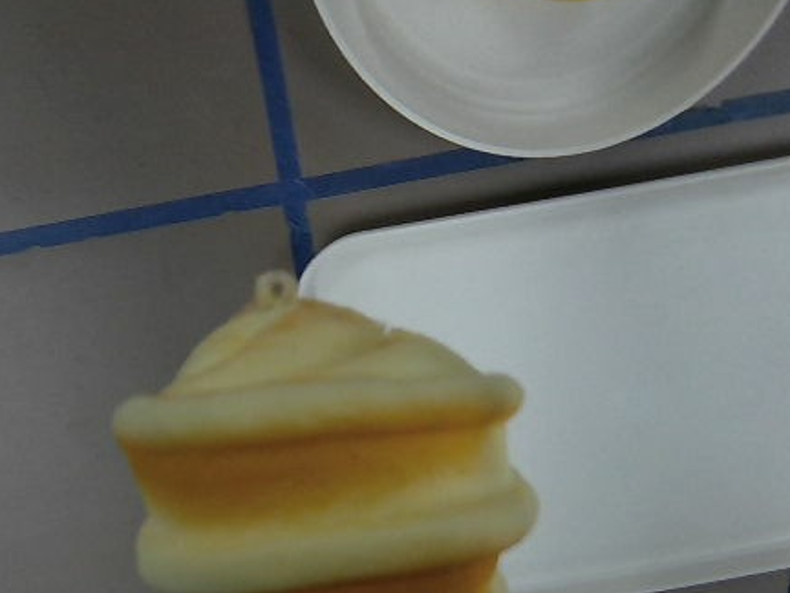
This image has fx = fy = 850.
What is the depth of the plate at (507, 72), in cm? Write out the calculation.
True size ≈ 16.8 cm
Edges: (335, 39), (757, 39)
Size in pixels = 757 - 335 = 422 px
Distance from the camera = focal length × true size / size in pixels = 850 × 16.8 / 422 = 33.8 cm
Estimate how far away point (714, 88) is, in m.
0.361
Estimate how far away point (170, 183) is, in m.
0.369
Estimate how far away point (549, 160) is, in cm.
37.0
